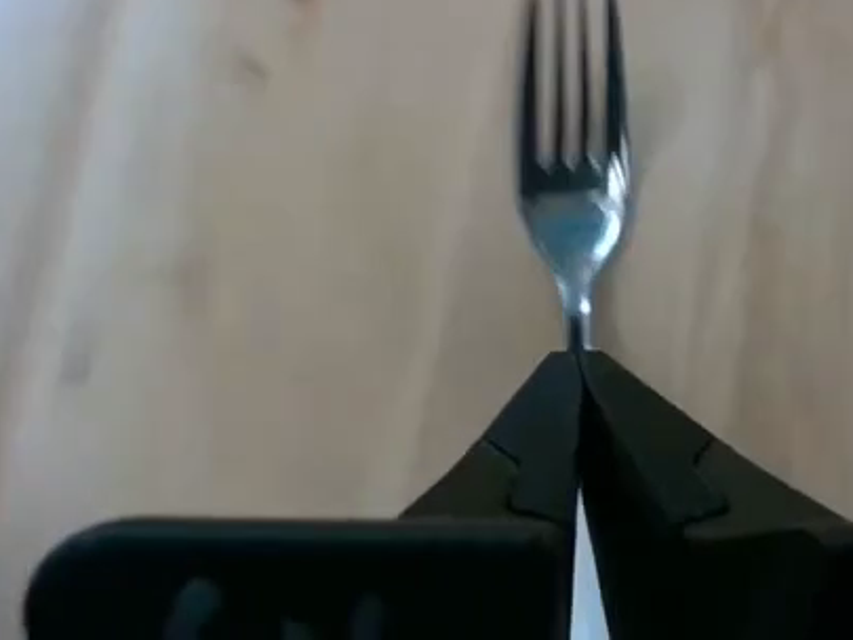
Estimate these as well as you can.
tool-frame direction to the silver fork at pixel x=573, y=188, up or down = up
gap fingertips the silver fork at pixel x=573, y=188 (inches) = 2
